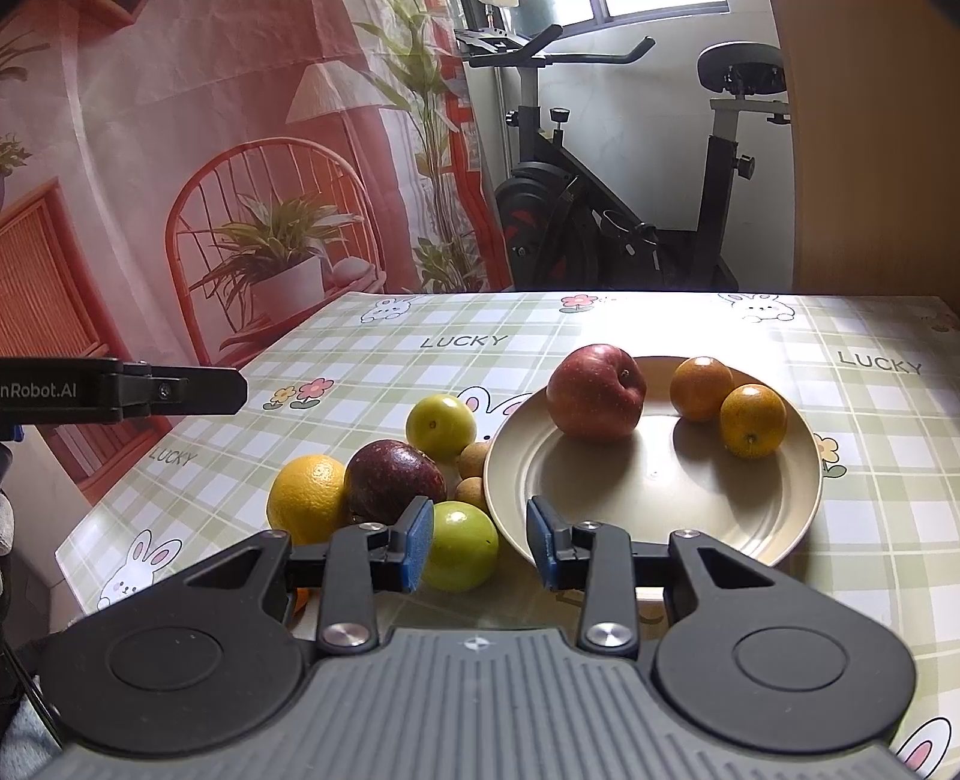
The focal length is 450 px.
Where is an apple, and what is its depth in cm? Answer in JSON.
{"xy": [598, 388], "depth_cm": 25.4}
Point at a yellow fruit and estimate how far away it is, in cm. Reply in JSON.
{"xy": [751, 413], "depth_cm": 22.0}
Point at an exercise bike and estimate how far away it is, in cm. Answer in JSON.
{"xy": [571, 234], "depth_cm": 119.1}
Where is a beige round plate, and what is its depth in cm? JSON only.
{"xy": [671, 477], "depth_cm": 24.3}
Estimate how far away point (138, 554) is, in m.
0.287
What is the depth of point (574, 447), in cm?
28.5
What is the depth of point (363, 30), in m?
0.705
